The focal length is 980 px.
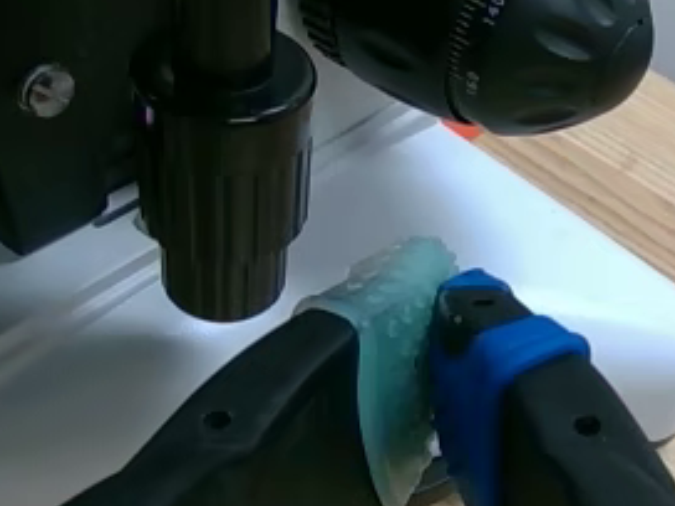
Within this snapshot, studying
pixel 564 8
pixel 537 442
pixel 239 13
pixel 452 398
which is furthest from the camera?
pixel 564 8

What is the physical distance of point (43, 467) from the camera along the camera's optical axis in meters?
0.19

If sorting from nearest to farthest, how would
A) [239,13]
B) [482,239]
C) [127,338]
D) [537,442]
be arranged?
1. [537,442]
2. [239,13]
3. [127,338]
4. [482,239]

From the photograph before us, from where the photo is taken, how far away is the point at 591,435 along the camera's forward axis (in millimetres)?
87

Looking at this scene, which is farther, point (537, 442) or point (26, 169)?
point (26, 169)

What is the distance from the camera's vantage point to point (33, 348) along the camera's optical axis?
0.20 metres

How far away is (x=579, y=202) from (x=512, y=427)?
26.0cm

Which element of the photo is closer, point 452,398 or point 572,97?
point 452,398

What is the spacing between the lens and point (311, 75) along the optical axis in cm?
16.1

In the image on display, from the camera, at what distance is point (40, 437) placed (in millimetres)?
190

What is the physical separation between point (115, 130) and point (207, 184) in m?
0.05

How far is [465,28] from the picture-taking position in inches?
7.02

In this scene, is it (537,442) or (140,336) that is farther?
(140,336)

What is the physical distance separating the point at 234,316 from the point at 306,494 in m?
0.08

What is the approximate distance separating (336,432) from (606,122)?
0.31 m

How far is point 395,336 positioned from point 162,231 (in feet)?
0.22

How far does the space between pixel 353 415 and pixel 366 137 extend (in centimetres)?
16.1

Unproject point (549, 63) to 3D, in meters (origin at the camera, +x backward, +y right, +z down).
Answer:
(-0.181, 0.040, -0.036)

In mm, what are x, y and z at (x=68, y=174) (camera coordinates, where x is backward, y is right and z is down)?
(-202, -51, -15)

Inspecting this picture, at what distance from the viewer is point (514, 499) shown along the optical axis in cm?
9.8

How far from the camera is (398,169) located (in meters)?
0.26

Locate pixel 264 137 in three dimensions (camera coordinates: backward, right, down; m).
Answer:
(-0.155, -0.011, -0.018)

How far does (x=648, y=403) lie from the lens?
0.802 ft
